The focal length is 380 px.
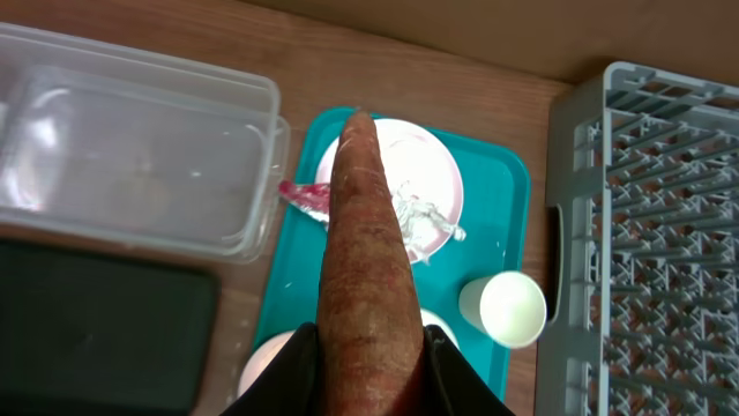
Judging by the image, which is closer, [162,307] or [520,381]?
[162,307]

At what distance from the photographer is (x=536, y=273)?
1.643 ft

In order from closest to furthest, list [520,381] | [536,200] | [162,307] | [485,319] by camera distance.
1. [485,319]
2. [162,307]
3. [520,381]
4. [536,200]

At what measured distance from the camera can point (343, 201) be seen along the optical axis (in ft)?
0.37

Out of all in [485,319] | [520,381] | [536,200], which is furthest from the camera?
[536,200]

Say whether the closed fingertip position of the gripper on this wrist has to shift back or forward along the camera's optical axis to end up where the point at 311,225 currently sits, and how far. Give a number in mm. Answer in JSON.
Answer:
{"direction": "forward", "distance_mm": 371}

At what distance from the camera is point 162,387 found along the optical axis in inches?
16.23

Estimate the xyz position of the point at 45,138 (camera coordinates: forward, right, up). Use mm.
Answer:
(440, -385, 84)

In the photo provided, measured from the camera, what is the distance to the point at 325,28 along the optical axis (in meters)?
0.52

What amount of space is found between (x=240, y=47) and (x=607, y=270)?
0.52 meters

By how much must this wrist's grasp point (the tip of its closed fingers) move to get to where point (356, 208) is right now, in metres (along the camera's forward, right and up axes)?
(0.012, -0.003, 0.034)

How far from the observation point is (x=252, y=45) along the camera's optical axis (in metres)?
0.50

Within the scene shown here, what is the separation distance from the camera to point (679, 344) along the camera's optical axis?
490 millimetres

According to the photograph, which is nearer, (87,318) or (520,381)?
(87,318)

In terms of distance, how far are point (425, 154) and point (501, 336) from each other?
23.7 cm

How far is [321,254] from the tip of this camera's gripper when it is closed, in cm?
37.2

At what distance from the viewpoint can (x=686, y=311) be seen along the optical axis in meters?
0.50

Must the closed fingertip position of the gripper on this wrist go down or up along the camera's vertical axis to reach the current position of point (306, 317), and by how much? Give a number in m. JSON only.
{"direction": "down", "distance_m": 0.095}

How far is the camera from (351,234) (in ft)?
0.33

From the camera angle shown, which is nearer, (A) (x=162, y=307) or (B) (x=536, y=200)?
(A) (x=162, y=307)

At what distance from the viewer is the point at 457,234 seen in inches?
18.24

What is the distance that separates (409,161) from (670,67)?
361mm

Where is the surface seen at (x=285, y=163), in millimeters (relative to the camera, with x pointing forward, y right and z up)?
(474, -107, 58)

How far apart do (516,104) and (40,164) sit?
0.61 meters

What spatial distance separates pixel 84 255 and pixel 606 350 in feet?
1.92

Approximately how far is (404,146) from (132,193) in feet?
1.11

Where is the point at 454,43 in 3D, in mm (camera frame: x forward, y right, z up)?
(518, 116, 230)
